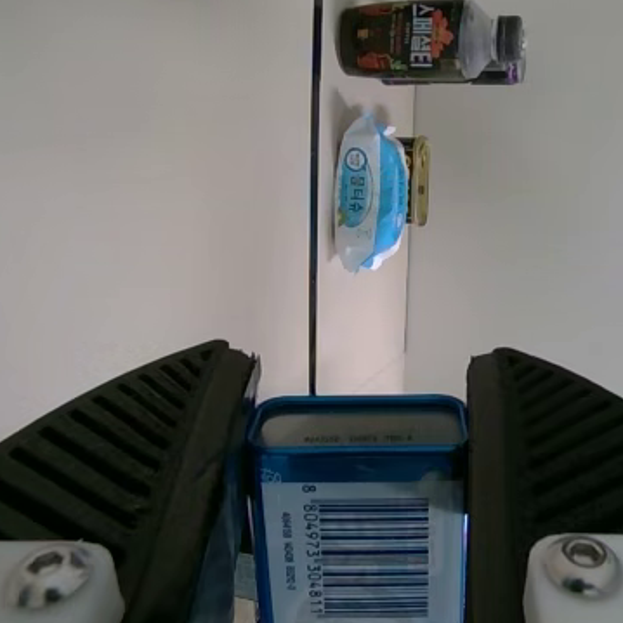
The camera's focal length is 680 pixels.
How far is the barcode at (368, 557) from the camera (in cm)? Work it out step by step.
Real size ≈ 1.8 cm
Endpoints: (323, 557), (429, 557)
Apparent size = 429 − 323 = 106 px
Distance from the camera = focal length × real size / apparent size = 680 × 1.8 / 106 = 11.5 cm
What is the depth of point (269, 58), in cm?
50.8
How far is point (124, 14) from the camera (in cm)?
35.8
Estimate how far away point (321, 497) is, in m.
0.108
